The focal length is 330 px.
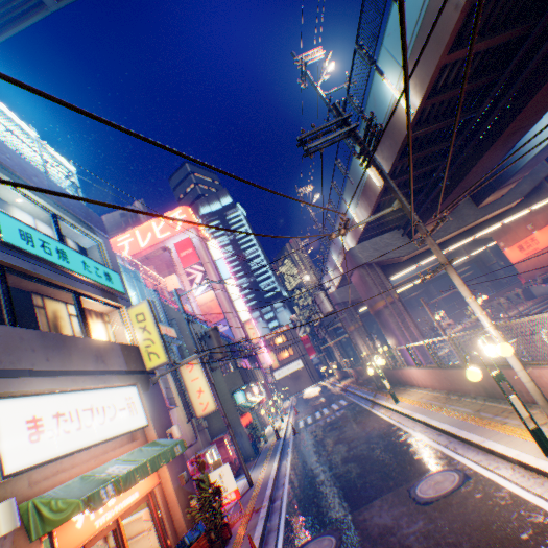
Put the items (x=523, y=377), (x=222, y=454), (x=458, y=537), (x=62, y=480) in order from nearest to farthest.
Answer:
(x=458, y=537), (x=62, y=480), (x=523, y=377), (x=222, y=454)

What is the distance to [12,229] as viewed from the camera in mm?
7997

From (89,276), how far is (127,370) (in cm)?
328

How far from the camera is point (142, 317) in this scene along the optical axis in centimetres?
1258

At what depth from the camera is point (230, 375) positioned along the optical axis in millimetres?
23488

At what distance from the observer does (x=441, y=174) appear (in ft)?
56.5

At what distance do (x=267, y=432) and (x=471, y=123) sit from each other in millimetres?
26717

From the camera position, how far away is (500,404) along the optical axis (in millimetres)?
10285

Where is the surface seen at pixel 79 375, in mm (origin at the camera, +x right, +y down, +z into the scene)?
(-4790, 2477, 8196)

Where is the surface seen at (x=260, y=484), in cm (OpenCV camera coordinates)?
(-61, 896, 1455)

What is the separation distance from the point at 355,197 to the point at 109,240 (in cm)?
1363

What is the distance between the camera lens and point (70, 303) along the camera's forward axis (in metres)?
10.3

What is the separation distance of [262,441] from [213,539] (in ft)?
53.9

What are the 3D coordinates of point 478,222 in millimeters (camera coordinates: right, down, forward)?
(15143, -3841, 25041)

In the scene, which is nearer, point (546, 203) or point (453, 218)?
point (453, 218)

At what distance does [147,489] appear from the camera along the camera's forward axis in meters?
9.23

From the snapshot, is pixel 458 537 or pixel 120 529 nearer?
pixel 458 537

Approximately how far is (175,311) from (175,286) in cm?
2118

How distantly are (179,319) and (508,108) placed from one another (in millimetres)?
22163

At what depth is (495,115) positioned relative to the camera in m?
12.4

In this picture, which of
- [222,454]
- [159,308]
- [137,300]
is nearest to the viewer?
[137,300]

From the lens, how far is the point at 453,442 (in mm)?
9866

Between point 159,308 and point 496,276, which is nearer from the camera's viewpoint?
point 159,308
